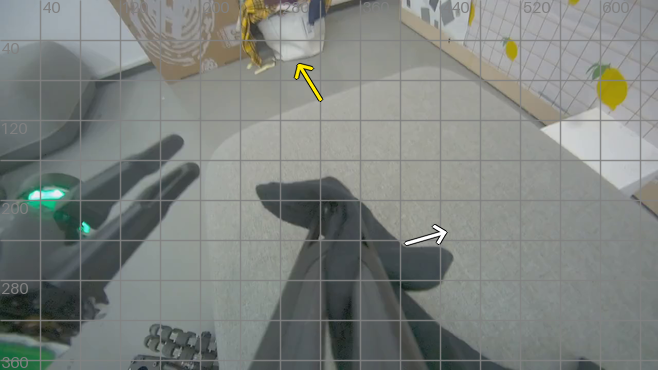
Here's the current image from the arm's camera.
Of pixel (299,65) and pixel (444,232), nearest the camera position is pixel (444,232).
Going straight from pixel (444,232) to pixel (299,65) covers 131cm.
